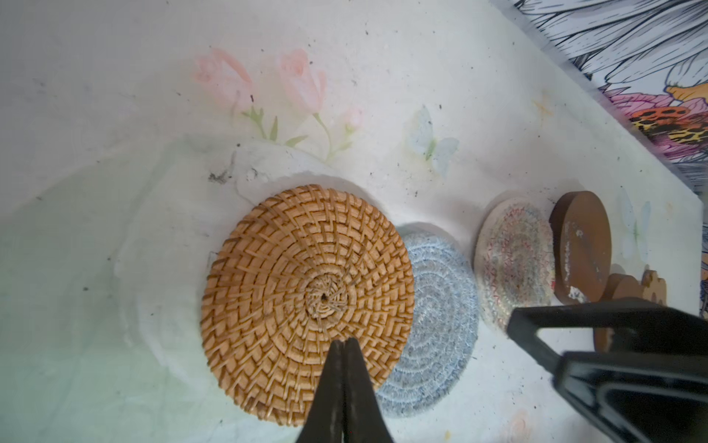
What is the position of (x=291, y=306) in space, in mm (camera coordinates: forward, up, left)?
(118, -41, 25)

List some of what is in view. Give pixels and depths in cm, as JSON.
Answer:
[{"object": "blue-grey woven coaster", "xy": [436, 326], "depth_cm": 16.1}]

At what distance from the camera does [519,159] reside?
0.709ft

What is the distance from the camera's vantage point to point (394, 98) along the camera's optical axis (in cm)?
15.7

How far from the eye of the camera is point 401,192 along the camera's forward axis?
0.159 metres

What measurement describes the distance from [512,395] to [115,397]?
0.862 feet

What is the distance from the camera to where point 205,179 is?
0.363ft

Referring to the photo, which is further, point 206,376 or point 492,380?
point 492,380

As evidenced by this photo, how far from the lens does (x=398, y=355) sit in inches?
5.41

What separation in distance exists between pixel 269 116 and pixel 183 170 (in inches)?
1.78

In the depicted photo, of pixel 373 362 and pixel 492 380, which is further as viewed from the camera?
pixel 492 380

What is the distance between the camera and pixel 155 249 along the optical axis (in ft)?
0.336

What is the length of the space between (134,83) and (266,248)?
82 millimetres

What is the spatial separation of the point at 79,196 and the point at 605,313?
24.4cm

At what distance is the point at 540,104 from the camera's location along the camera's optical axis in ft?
0.761

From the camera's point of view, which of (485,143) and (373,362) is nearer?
(373,362)

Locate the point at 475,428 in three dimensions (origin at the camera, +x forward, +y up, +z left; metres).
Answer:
(0.185, -0.150, -0.097)

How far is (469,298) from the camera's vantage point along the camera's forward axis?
17.4 centimetres
